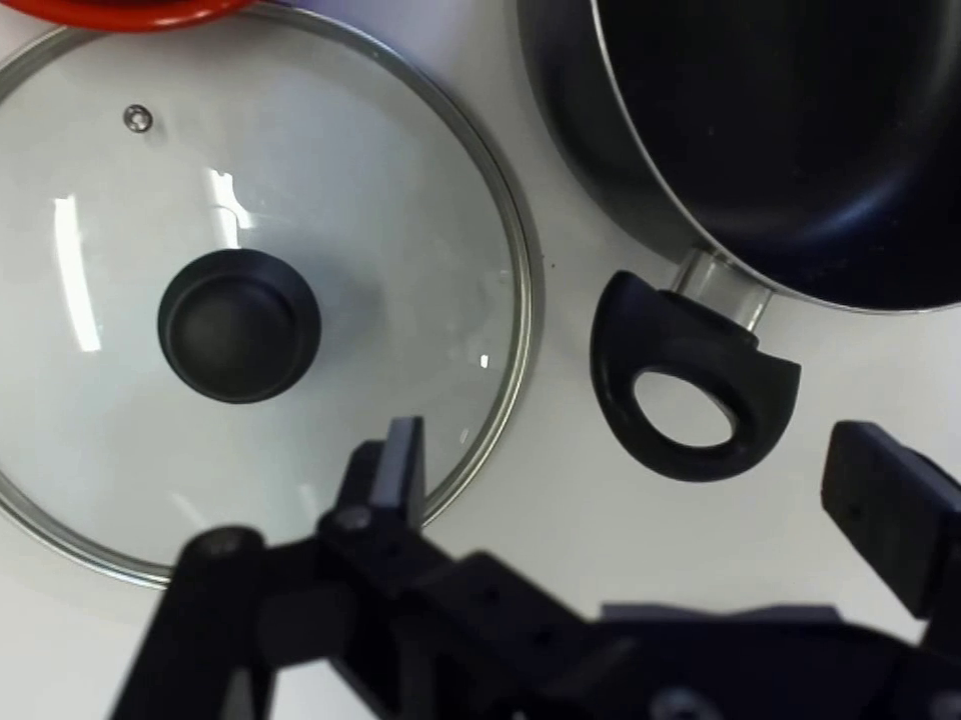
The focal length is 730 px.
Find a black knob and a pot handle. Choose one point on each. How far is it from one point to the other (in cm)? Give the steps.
Black knob: pixel (236, 308), depth ≈ 25.9 cm
Pot handle: pixel (664, 336), depth ≈ 24.4 cm
Difference across the image ≈ 14.7 cm
Depth difference = 25.9 − 24.4 = 1.5 cm
Straight-line distance = √(difference across the image² + depth difference²) = √(14.7² + 1.5²) = 14.8 cm
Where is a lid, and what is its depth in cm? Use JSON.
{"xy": [214, 261], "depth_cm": 26.6}
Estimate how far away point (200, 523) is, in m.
0.329
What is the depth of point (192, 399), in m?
0.315
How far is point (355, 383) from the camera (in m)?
0.329
